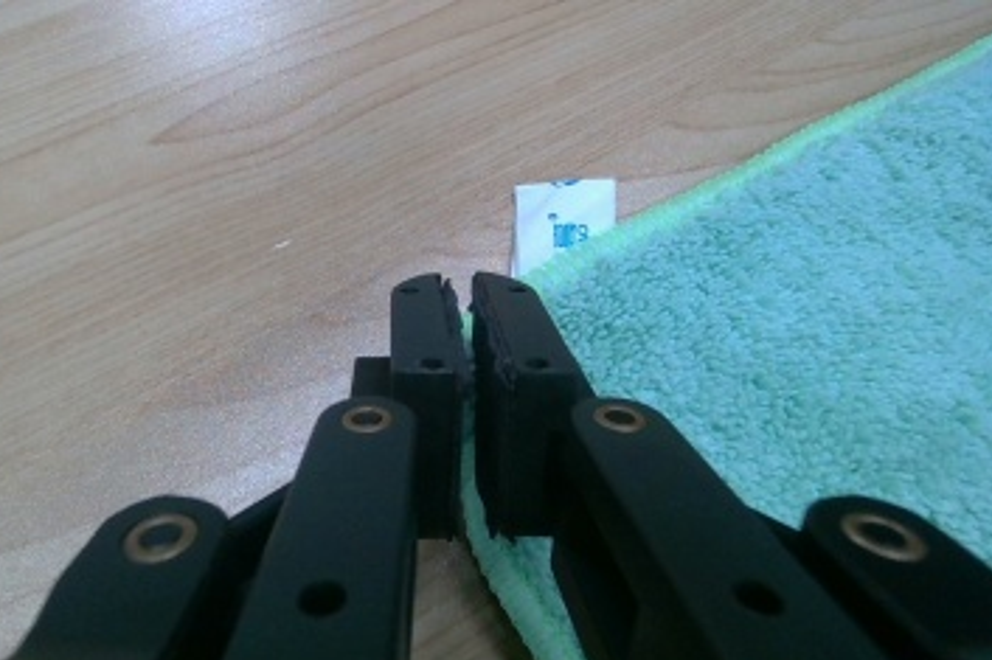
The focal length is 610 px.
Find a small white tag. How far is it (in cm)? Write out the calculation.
Pixel: (566, 209)
Edges: (515, 228), (608, 228)
Apparent size = 608 - 515 = 93 px
Physical size ≈ 1.9 cm
Distance from the camera = focal length * physical size / apparent size = 610 * 1.9 / 93 = 12.5 cm
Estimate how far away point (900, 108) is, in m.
0.143
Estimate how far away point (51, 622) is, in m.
0.051
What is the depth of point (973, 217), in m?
0.117
